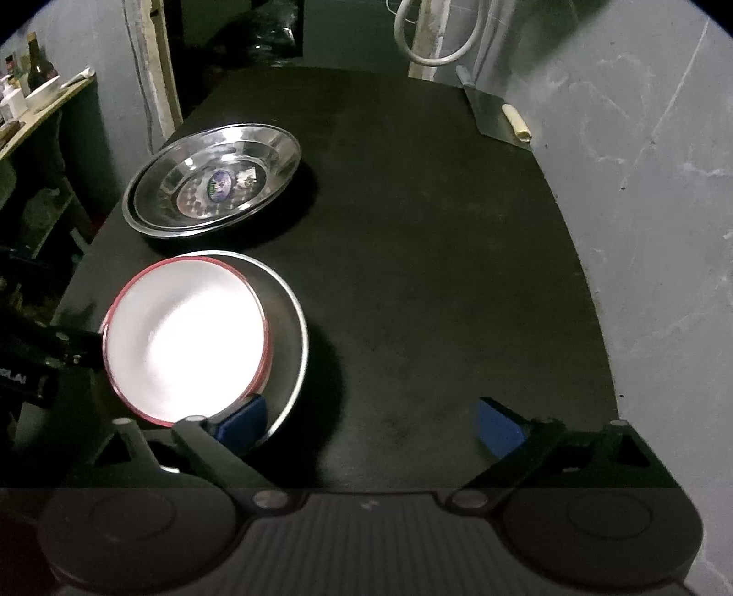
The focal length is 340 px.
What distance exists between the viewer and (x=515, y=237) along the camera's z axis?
0.302 metres

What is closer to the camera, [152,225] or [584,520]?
[584,520]

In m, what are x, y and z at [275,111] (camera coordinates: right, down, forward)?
(-0.130, -0.277, 0.381)

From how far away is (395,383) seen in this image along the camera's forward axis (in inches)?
8.54

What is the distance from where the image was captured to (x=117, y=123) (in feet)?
2.336

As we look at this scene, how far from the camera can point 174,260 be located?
159 millimetres

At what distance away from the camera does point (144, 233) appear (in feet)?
0.715

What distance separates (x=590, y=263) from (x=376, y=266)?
0.717ft

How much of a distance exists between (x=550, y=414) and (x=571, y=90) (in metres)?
0.370

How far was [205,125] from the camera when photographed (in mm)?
354

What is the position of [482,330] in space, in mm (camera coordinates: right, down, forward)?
(82, 9, 244)

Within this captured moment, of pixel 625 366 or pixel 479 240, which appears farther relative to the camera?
pixel 479 240

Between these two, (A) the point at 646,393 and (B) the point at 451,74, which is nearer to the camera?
(A) the point at 646,393

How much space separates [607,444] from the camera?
0.228 feet

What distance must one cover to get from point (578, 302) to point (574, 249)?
0.073 meters

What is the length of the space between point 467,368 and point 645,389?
0.153m

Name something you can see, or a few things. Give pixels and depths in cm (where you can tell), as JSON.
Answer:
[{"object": "small steel bowl", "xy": [288, 330]}, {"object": "black counter", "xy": [435, 275], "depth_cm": 26.6}]

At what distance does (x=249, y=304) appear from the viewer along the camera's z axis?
15.2cm
